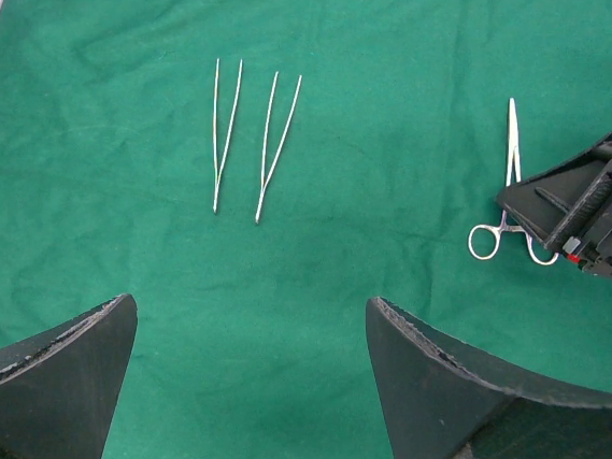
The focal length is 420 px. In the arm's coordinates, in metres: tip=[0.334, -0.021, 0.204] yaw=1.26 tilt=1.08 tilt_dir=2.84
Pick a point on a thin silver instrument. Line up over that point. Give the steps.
Thin silver instrument: pixel (512, 144)
Spot straight below the gripper: (269, 324)
Error right in the picture ≈ 0.201 m
Error up in the picture ≈ 0.147 m
Picture right, in the arm's axes = (cos(yaw), sin(yaw)) = (cos(1.26), sin(1.26)) = (0.306, 0.952)
Picture up, in the arm's axes = (-sin(yaw), cos(yaw)) = (-0.952, 0.306)
Move = error right * picture right + error up * picture up = 0.201 * (0.306, 0.952) + 0.147 * (-0.952, 0.306) = (-0.078, 0.236) m
Target = tip + move = (0.334, -0.021) + (-0.078, 0.236) = (0.256, 0.215) m
Distance to move = sqrt((-0.078)^2 + 0.236^2) = 0.249 m
Lined up before the move (within 0.02 m)? 0.249 >= 0.02, so no
